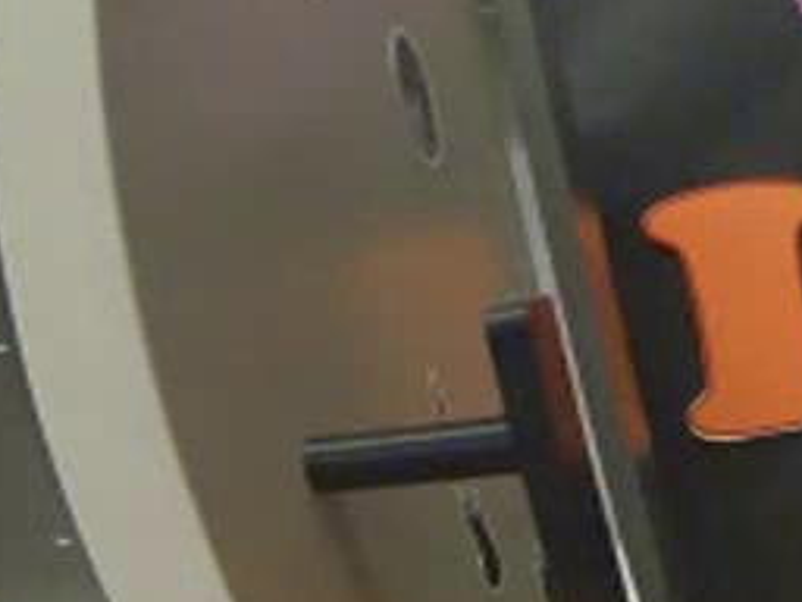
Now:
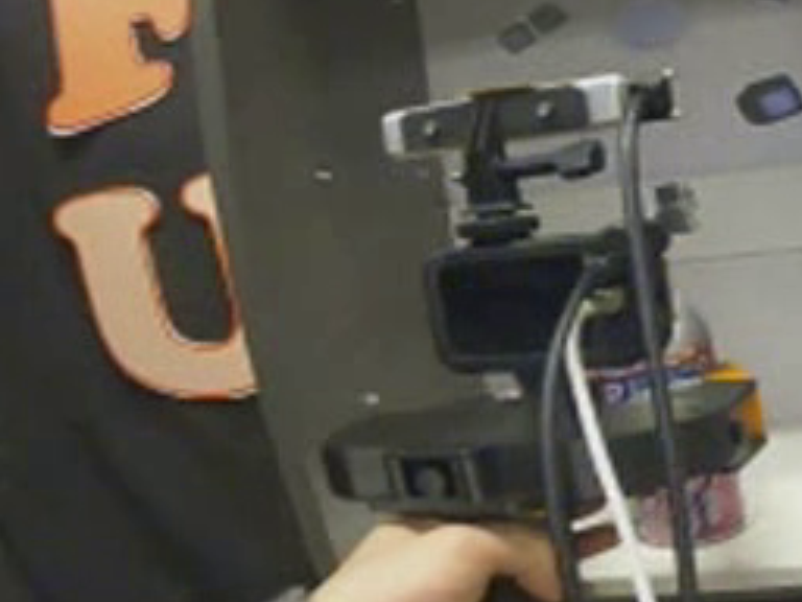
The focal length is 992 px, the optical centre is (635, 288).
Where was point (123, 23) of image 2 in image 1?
out of view
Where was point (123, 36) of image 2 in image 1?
out of view
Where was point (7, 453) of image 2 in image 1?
out of view
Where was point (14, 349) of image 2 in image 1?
out of view
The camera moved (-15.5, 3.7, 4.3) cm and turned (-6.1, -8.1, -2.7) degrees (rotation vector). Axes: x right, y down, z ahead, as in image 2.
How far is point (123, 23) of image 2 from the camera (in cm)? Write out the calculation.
Same point in image 1: out of view, so can't triangulate
Depth ≈ 102.5 cm
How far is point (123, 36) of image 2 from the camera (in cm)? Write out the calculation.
Same point in image 1: out of view, so can't triangulate
Depth ≈ 102.6 cm
